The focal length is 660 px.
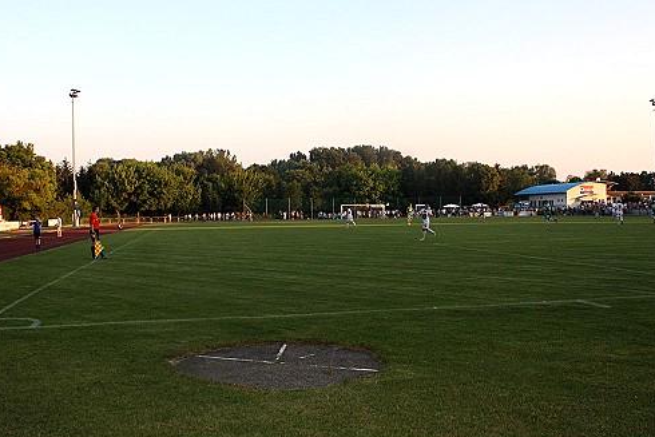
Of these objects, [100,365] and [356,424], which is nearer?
[356,424]

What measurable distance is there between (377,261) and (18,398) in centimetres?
1674

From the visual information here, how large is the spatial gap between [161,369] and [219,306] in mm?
4896

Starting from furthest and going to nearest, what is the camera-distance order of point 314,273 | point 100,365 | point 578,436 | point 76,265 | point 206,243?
point 206,243 → point 76,265 → point 314,273 → point 100,365 → point 578,436

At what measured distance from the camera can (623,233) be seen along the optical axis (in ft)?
130

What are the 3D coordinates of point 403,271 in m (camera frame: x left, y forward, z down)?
(-2.14, 18.96, 1.52)

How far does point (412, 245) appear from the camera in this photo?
31.3 m

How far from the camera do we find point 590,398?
264 inches

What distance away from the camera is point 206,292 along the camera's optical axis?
590 inches

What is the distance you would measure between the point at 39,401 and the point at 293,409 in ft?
8.47

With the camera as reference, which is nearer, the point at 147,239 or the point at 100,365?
the point at 100,365

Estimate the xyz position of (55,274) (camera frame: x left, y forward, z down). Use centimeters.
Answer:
(819, 1970, 169)

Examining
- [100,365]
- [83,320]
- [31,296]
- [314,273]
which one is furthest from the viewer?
[314,273]

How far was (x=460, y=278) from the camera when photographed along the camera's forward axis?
17164mm

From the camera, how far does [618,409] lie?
6.37 meters

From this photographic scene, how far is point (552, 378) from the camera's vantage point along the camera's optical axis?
7.44 meters

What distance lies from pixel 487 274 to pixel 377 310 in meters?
6.75

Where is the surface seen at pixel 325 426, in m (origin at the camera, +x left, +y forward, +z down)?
(0.02, 5.88, 1.83)

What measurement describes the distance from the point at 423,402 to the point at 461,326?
4157mm

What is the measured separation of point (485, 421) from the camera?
19.8 ft

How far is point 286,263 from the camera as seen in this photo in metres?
21.9

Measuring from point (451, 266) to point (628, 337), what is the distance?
426 inches

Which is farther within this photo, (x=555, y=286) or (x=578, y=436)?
(x=555, y=286)
